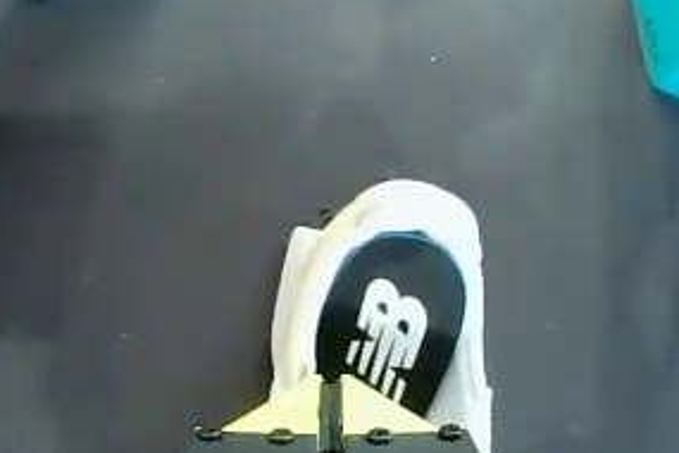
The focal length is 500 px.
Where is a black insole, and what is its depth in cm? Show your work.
Pixel: (396, 306)
Endpoints: (331, 286), (455, 340)
Size in the image = sqrt((455 - 331)^2 + (340 - 286)^2) = 135 px
Physical size ≈ 5.7 cm
Distance from the camera = focal length * physical size / size in the image = 500 * 5.7 / 135 = 21.1 cm
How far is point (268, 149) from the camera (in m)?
0.305
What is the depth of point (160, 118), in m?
0.301
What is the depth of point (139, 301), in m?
0.266
